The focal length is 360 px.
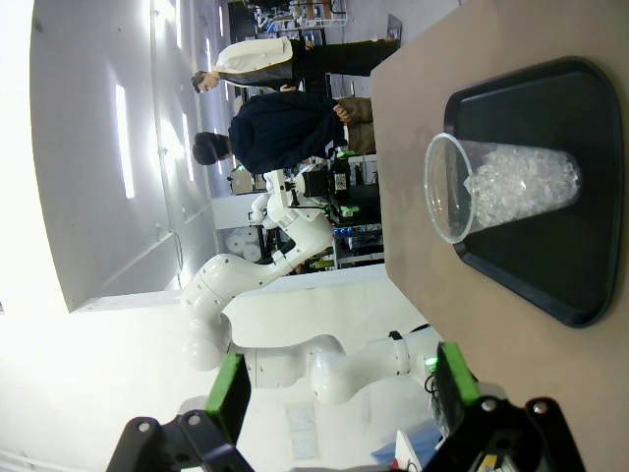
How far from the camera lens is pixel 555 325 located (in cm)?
36.3

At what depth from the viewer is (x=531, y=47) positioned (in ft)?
1.011

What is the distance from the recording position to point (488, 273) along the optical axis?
52.1 cm

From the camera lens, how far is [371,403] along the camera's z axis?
54.73 inches

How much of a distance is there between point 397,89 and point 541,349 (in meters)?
0.732

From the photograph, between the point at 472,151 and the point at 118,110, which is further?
the point at 118,110

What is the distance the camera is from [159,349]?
1.304m

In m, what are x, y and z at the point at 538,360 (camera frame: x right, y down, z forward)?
(0.315, 0.155, 0.404)

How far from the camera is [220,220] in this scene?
17.424 feet

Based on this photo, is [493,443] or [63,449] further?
[63,449]

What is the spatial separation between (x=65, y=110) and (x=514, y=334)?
260.9 centimetres

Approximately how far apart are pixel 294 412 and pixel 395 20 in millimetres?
3150

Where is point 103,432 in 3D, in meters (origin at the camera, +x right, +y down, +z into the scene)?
(-0.949, 0.857, 1.318)

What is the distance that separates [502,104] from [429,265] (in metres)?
0.492

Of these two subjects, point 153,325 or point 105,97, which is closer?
point 153,325

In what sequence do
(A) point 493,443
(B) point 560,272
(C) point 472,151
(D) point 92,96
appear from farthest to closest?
1. (D) point 92,96
2. (B) point 560,272
3. (C) point 472,151
4. (A) point 493,443

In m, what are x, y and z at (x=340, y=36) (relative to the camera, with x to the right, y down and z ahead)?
(0.490, -3.183, 4.774)

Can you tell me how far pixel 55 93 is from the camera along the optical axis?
175.8cm

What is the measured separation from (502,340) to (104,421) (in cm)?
161.3

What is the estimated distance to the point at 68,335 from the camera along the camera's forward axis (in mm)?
1287

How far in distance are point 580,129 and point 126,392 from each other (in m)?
1.650

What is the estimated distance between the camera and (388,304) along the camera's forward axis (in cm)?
134.0

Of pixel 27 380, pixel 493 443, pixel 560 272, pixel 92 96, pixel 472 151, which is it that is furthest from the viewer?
pixel 92 96
